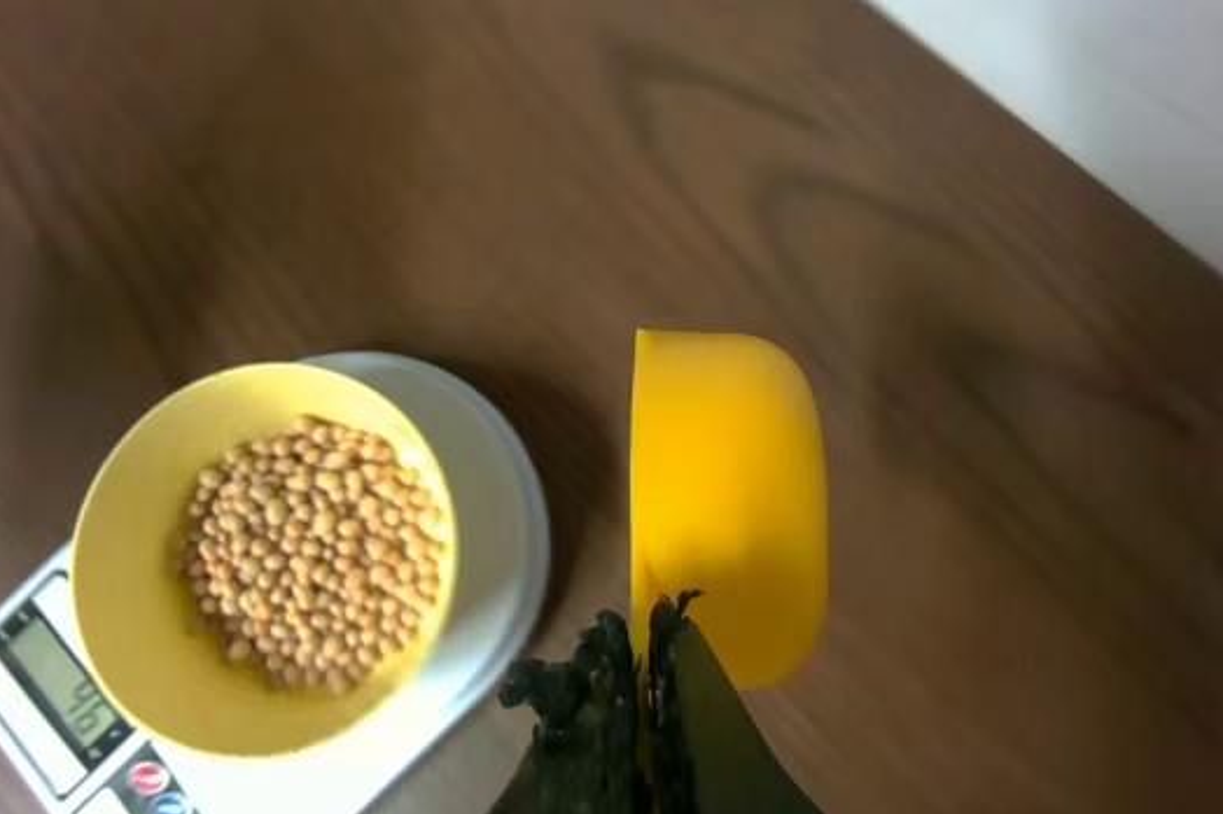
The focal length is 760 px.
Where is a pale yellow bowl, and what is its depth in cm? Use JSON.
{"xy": [201, 703], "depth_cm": 23.8}
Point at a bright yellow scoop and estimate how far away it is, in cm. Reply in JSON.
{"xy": [727, 432], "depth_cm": 12.1}
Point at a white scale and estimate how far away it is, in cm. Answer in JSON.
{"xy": [124, 784], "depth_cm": 27.9}
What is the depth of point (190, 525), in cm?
26.6
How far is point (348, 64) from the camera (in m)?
0.354
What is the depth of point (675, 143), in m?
0.344
